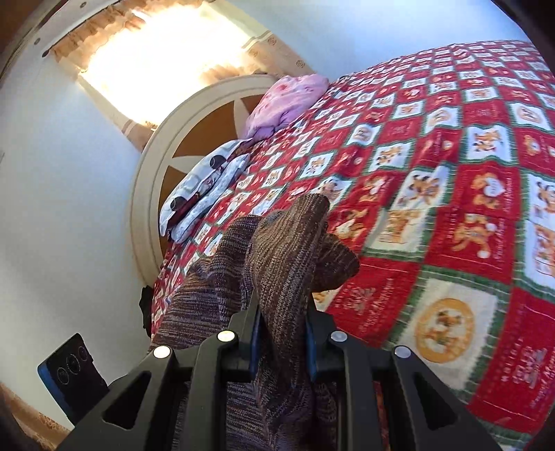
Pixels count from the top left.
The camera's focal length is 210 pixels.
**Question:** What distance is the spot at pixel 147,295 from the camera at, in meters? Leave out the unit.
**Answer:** 0.992

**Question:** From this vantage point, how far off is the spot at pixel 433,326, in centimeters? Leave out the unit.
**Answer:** 12.7

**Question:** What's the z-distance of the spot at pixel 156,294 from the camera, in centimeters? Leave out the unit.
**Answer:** 88.8

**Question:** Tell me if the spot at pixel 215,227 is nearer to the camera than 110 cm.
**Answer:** Yes

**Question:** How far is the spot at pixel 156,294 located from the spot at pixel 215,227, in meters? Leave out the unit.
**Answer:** 0.548

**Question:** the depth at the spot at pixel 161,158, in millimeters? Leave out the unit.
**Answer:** 1048

